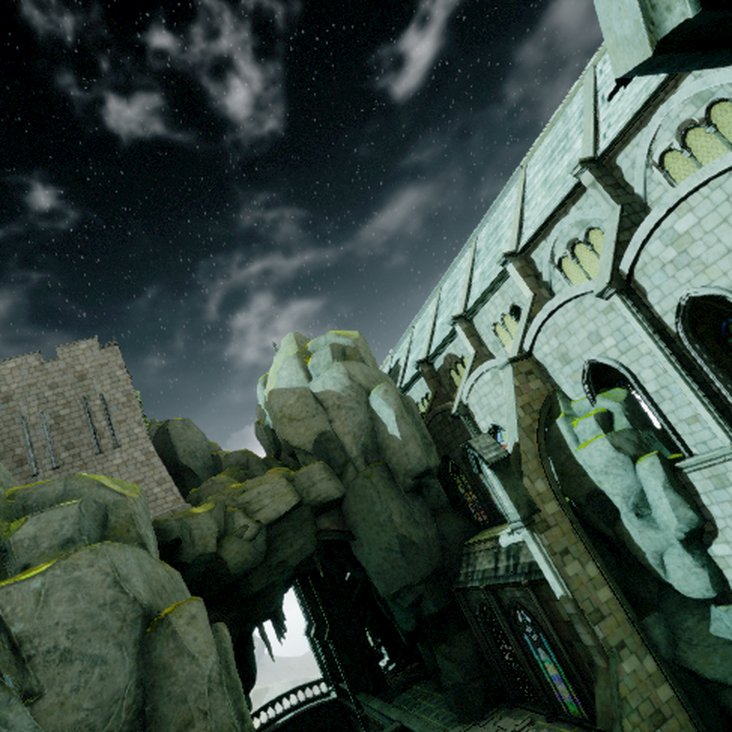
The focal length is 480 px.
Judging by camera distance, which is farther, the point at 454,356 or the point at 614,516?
the point at 454,356

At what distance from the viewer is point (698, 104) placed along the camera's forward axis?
16.8 metres

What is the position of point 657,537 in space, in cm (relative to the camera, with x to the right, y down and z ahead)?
(1026, 606, 1792)

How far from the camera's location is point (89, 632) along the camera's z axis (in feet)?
40.7

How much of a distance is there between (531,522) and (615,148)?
49.0 ft

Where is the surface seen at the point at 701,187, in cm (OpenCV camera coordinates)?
(958, -516, 1447)

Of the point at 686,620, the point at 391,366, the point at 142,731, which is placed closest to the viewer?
the point at 142,731

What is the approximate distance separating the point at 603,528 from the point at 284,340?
22191 millimetres

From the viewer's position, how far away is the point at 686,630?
1769 cm

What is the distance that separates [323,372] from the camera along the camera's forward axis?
29.0 meters

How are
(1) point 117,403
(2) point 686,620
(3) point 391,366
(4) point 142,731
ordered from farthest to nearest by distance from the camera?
(3) point 391,366, (1) point 117,403, (2) point 686,620, (4) point 142,731

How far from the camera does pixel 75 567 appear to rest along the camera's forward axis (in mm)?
12901

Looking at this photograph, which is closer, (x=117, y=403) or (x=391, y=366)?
(x=117, y=403)

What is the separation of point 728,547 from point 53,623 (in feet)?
67.8

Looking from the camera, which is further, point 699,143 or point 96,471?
point 96,471

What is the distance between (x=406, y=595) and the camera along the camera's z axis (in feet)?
85.7

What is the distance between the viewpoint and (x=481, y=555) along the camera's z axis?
2465cm

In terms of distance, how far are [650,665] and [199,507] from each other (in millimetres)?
19268

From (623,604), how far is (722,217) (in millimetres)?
13262

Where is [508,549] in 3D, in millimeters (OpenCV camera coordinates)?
(6404, 8316, 22487)

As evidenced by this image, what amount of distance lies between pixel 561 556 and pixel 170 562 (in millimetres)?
15114

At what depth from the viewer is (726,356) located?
30.7m

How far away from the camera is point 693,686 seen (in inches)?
684
